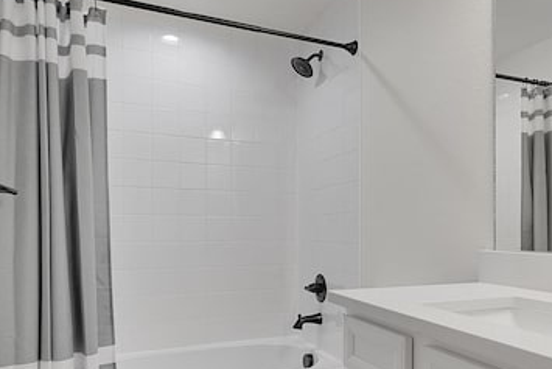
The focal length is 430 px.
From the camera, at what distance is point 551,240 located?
1172mm

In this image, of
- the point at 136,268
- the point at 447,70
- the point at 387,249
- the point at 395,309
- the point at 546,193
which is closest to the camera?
the point at 395,309

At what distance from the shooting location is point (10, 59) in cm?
163

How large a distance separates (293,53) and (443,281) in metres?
1.96

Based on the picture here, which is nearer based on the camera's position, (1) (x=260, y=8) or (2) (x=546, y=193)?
(2) (x=546, y=193)

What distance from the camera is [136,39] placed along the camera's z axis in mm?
2676

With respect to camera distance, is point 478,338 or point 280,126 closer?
point 478,338

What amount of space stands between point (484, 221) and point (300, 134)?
1.68 meters

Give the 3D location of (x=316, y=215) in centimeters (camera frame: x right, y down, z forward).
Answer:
(25, 20, 260)

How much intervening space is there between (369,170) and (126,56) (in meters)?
1.58

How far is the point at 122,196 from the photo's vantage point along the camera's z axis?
2.55 m

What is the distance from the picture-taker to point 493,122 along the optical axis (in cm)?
138

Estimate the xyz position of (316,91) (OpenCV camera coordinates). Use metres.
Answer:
(0.26, -0.55, 2.69)

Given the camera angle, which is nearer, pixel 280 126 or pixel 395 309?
pixel 395 309

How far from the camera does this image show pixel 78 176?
171cm

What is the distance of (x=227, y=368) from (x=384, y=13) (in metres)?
2.12

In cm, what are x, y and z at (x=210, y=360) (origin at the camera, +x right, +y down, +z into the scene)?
(-39, 107, 253)

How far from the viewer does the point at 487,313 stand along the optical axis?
3.33 ft

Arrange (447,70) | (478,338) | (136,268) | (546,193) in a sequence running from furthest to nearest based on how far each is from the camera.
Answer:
1. (136,268)
2. (447,70)
3. (546,193)
4. (478,338)

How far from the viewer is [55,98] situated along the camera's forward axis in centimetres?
168

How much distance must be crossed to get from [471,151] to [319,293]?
1.26m

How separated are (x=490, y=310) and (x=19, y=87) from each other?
1705 millimetres

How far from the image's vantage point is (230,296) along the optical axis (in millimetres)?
2688
